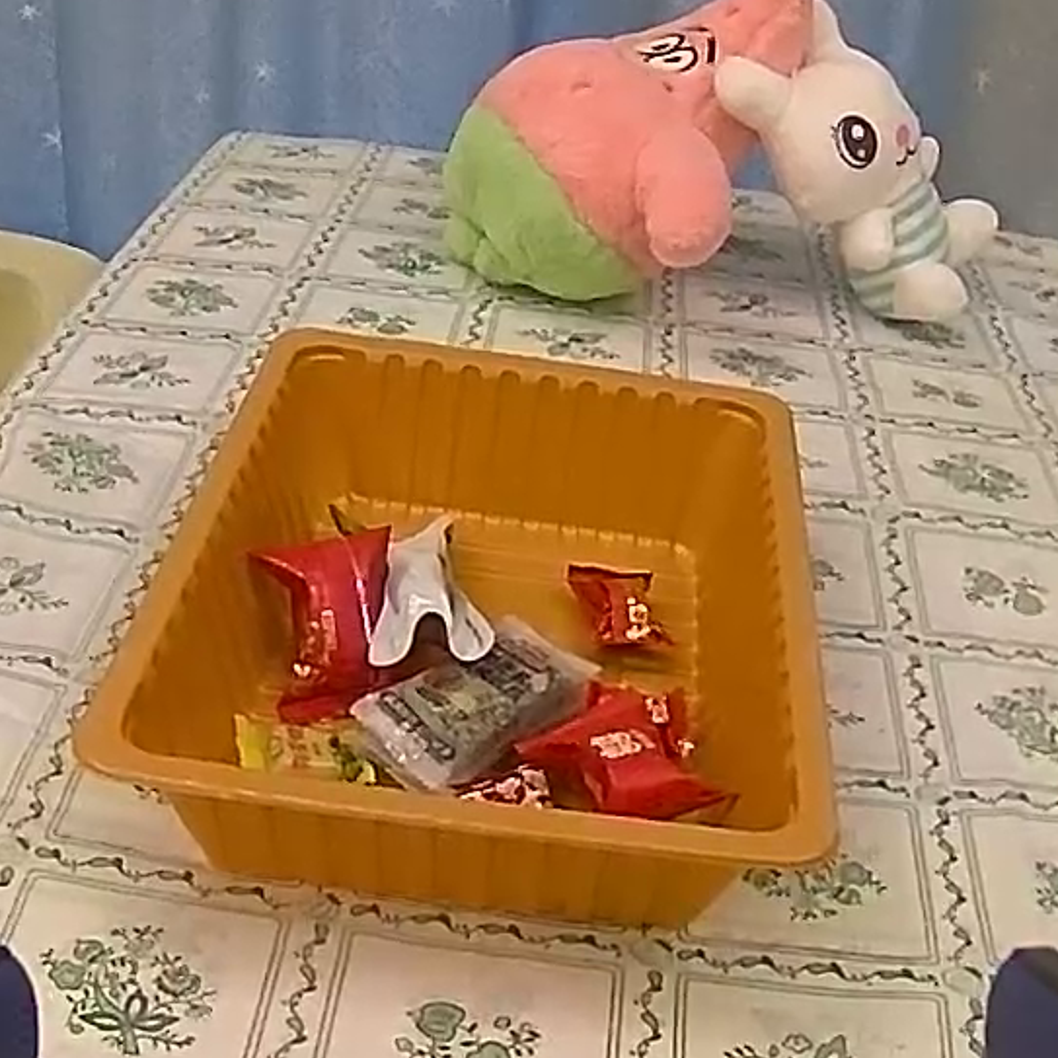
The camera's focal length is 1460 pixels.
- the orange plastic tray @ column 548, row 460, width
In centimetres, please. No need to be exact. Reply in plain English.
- The real-world width of the orange plastic tray @ column 548, row 460 is close to 21 cm.
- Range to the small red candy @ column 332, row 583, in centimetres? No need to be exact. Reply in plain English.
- Relative to the camera, the small red candy @ column 332, row 583 sits at a depth of 50 cm.
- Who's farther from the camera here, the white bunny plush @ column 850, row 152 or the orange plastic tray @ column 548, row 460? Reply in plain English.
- Between the white bunny plush @ column 850, row 152 and the orange plastic tray @ column 548, row 460, the greater distance from the camera belongs to the white bunny plush.
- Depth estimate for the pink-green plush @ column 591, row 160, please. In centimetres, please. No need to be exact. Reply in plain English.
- The pink-green plush @ column 591, row 160 sits 73 cm from the camera.
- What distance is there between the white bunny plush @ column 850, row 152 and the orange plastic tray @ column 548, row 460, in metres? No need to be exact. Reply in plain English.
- distance from the white bunny plush @ column 850, row 152 to the orange plastic tray @ column 548, row 460 is roughly 0.29 m
